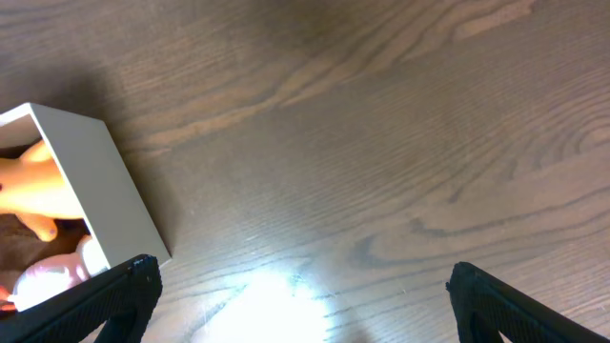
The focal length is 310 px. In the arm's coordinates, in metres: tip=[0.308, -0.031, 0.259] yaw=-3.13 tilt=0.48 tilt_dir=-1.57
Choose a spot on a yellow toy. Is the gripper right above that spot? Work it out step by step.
Yellow toy: at (36, 195)
Spot straight below the gripper: (301, 211)
Gap right in the image ≈ -0.260 m
Gap up in the image ≈ 0.019 m
Image right, in the arm's axes = (cos(yaw), sin(yaw)) = (cos(-3.13), sin(-3.13)) = (-1.000, -0.012)
Image up, in the arm's axes = (-sin(yaw), cos(yaw)) = (0.012, -1.000)
Move = gap right * image right + gap up * image up = -0.260 * (-1.000, -0.012) + 0.019 * (0.012, -1.000) = (0.260, -0.016) m
Target = tip + move = (0.308, -0.031) + (0.260, -0.016) = (0.568, -0.047) m
Length of the move = sqrt(0.260^2 + (-0.016)^2) = 0.260 m
Lined up (within 0.02 m)? 0.260 >= 0.02, so no
